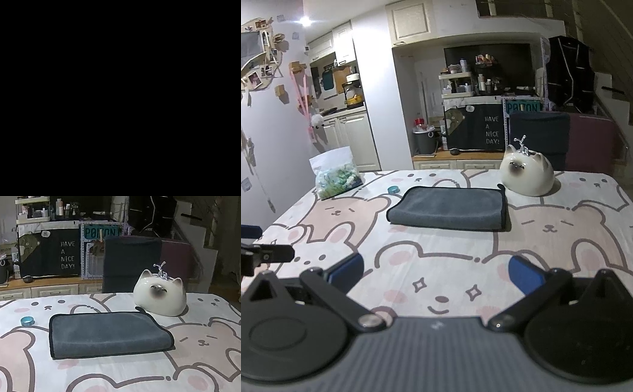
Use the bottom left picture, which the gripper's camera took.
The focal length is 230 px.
Operator: What is the depth value of the white cat-shaped ceramic at <160, 297> (feet)?
Robot: The white cat-shaped ceramic at <160, 297> is at a depth of 2.3 feet.
Operator: Guess how far the dark chair at <131, 265> is from the lens. (in feet)
Robot: From where the picture was taken, the dark chair at <131, 265> is about 4.8 feet away.
Operator: Give the depth of pixel <101, 213> relative to the camera. (in feet)
Robot: The camera is separated from pixel <101, 213> by 7.9 feet.
